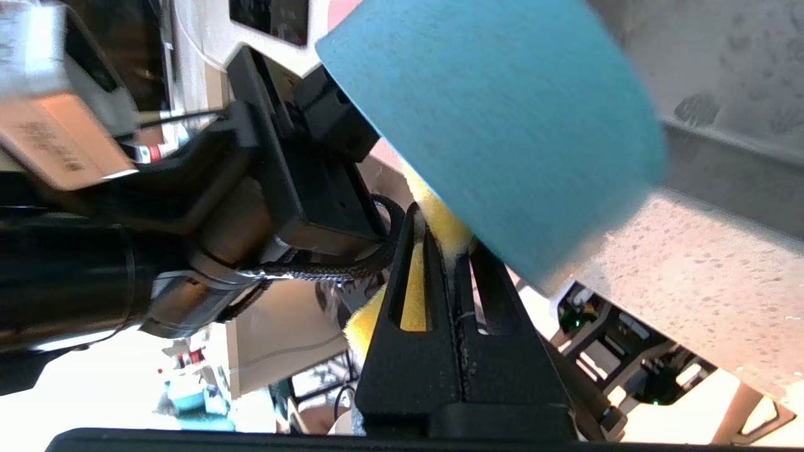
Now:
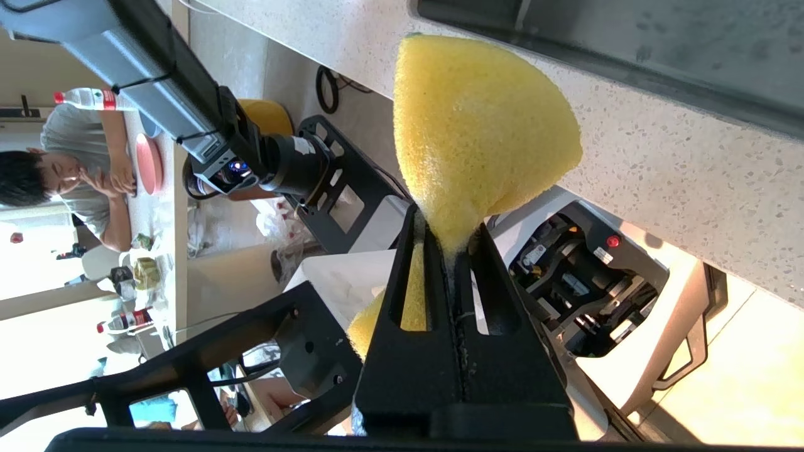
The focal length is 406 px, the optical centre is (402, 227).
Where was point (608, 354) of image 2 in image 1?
[676, 402]
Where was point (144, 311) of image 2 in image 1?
[199, 351]
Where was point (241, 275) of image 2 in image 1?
[288, 307]
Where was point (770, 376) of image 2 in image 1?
out of view
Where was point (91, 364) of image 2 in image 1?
[156, 387]
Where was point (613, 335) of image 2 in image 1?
[680, 380]
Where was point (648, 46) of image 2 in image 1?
[709, 110]
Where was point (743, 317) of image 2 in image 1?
out of view
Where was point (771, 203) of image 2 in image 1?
out of view
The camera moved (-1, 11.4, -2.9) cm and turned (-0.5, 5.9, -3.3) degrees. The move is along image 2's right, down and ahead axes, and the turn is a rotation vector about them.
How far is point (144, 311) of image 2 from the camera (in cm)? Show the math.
In image 1: (199, 351)
Lens distortion: small
Corrected for the turn = (199, 351) rotated by (0.5, -5.9, 3.3) degrees = (137, 341)
Disparity in y = 341 - 311 = 30 px
Pixels from centre = 341 - 227 = 114 px
Depth = (focal length * move down - pixels from centre * move ahead) / disparity = (406 * 11.4 - 114 * (-2.9)) / 30 = (4628.4 - (-330.6)) / 30 = 4959 / 30 = 165.3 cm
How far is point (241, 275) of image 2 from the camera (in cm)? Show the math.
In image 1: (288, 307)
Lens distortion: small
Corrected for the turn = (288, 307) rotated by (0.5, -5.9, 3.3) degrees = (237, 298)
Disparity in y = 298 - 275 = 23 px
Pixels from centre = 298 - 227 = 71 px
Depth = (focal length * move down - pixels from centre * move ahead) / disparity = (406 * 11.4 - 71 * (-2.9)) / 23 = (4628.4 - (-205.9)) / 23 = 4834.3 / 23 = 210.2 cm
